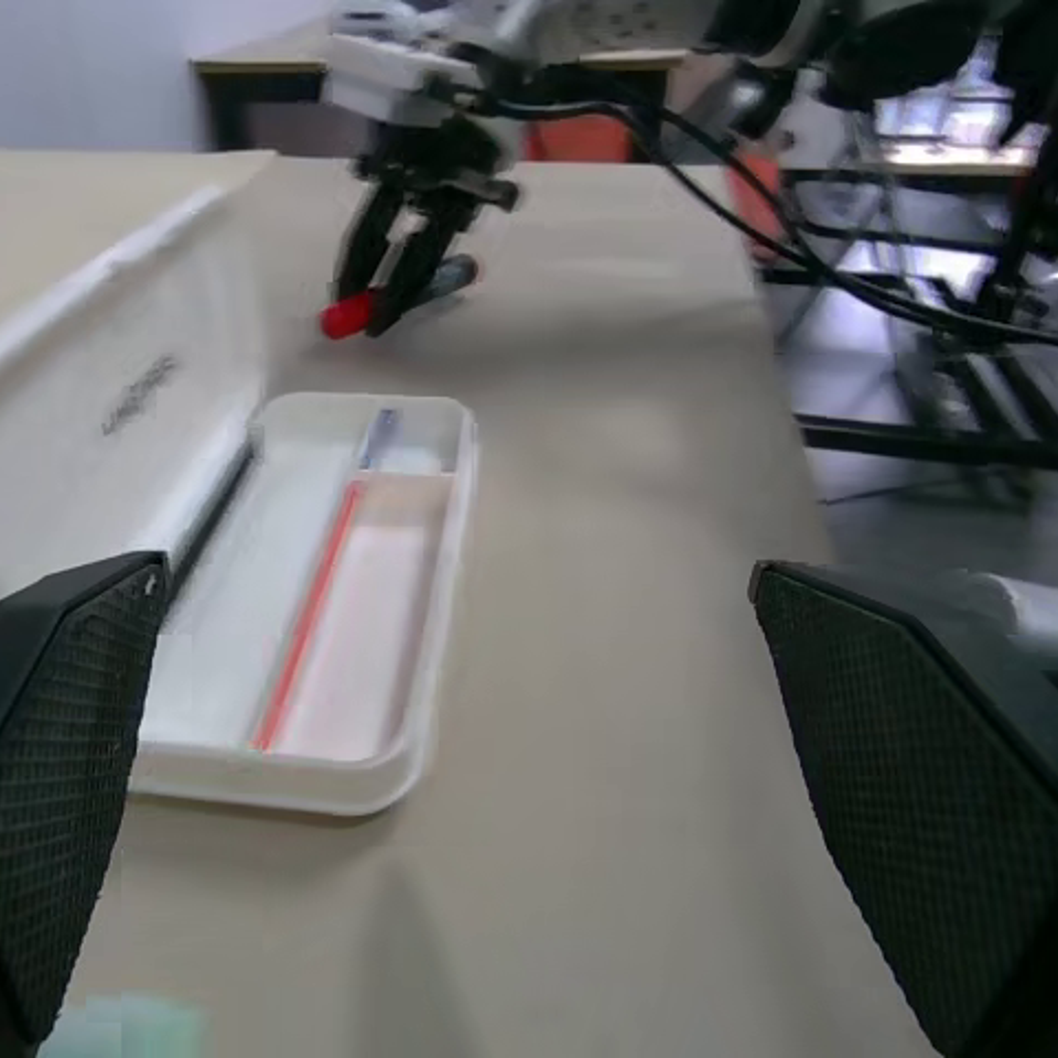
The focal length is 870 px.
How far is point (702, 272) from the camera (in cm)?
50.6
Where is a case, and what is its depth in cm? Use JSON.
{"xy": [102, 428], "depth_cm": 23.7}
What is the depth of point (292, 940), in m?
0.17
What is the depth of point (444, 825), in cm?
19.2
